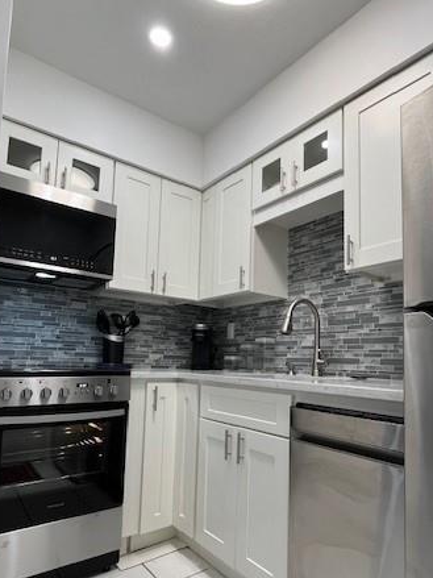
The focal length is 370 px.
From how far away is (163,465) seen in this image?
190cm

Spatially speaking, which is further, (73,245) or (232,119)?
(232,119)

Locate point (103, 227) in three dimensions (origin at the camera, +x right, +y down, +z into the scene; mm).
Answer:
(-614, -325, 2124)

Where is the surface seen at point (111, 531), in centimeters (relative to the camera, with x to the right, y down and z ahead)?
(-49, 114, 167)

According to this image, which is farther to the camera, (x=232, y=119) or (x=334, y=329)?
(x=232, y=119)

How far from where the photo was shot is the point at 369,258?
152 centimetres

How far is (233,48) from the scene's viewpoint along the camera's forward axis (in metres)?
1.92

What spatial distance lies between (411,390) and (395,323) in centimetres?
92

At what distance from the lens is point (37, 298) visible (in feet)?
7.08

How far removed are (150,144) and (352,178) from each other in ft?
4.32

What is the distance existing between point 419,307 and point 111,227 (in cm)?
170

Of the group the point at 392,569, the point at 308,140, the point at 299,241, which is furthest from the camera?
the point at 299,241

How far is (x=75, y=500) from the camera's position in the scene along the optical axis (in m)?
1.63

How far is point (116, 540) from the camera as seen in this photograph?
1670mm

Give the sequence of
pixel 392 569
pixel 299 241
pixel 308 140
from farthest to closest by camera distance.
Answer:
pixel 299 241 > pixel 308 140 > pixel 392 569

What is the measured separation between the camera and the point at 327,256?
2064mm

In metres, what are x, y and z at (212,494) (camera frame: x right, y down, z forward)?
(-0.02, 0.95, 1.63)

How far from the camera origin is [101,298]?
2.38 m

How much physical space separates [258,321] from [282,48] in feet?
4.79

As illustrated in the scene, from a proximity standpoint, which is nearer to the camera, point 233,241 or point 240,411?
point 240,411

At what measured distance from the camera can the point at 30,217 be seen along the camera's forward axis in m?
1.95

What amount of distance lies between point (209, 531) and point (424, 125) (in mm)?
1735

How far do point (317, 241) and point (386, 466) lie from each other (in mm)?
1392
